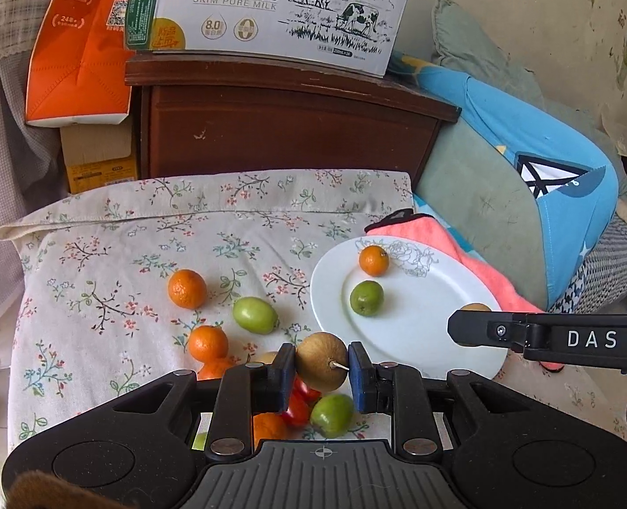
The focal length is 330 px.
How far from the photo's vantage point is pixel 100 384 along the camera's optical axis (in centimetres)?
18.6

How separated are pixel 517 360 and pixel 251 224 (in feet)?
1.096

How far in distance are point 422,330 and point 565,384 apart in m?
0.204

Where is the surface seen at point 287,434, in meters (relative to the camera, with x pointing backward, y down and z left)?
(-0.194, 0.118, 0.018)

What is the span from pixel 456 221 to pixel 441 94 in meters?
0.233

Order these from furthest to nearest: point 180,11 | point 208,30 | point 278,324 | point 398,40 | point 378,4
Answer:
point 398,40 > point 378,4 > point 208,30 > point 180,11 > point 278,324

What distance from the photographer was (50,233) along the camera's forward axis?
0.948 ft

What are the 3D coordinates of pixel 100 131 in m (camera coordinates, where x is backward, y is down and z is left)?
(-0.399, -0.189, 0.323)

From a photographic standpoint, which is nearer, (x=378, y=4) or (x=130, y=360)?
(x=130, y=360)

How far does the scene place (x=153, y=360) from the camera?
0.709 ft

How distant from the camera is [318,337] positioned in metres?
0.141

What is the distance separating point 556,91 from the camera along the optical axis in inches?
38.88

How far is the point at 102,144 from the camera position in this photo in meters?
0.415

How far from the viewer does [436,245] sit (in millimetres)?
386

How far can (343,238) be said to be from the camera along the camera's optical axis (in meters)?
0.396

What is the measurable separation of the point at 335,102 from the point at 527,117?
27.6 centimetres

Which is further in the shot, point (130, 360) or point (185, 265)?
point (185, 265)

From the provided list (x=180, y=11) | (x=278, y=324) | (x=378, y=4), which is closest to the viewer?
(x=278, y=324)

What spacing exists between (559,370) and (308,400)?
29.9 cm

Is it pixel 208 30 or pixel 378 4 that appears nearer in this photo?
pixel 208 30

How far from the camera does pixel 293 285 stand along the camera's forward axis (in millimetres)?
308

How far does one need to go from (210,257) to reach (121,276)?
9.0 centimetres

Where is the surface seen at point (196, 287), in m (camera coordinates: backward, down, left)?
(-0.251, 0.025, 0.094)
